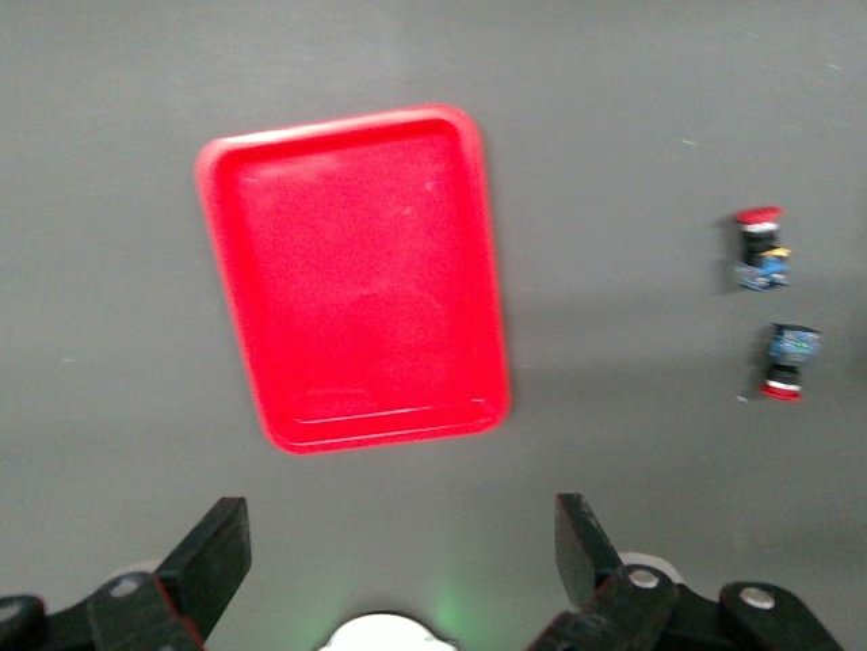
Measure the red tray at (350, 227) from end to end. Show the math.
Physical size ≈ 33.0 cm
Edges: (333, 121), (379, 442)
Size in pixels = √((379 − 333)² + (442 − 121)²) = 324 px
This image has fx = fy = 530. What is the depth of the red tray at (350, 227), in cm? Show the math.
Depth = focal length × physical size / size in pixels = 530 × 33.0 / 324 = 54.0 cm
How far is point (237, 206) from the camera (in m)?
0.521
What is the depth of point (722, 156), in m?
0.508
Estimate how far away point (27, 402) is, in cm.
59.1
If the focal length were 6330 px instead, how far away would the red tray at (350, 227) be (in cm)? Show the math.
Depth = focal length × physical size / size in pixels = 6330 × 33.0 / 324 = 644.7 cm
